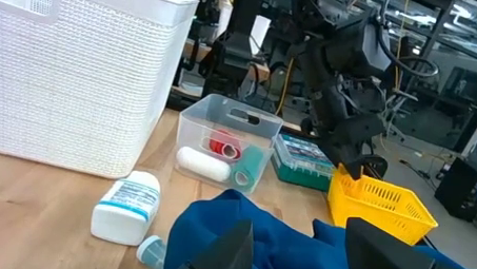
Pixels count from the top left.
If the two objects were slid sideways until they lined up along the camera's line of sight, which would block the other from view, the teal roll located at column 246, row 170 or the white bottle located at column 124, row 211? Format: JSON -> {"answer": "the white bottle"}
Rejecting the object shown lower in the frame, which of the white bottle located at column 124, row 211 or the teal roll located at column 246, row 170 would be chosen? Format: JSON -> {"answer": "the teal roll"}
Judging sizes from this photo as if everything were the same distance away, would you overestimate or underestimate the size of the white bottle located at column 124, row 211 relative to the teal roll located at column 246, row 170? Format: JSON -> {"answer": "overestimate"}
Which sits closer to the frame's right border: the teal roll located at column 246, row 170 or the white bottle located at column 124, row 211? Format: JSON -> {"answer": "the teal roll"}
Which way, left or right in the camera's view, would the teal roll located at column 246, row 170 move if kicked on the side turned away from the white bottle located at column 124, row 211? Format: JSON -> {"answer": "left"}
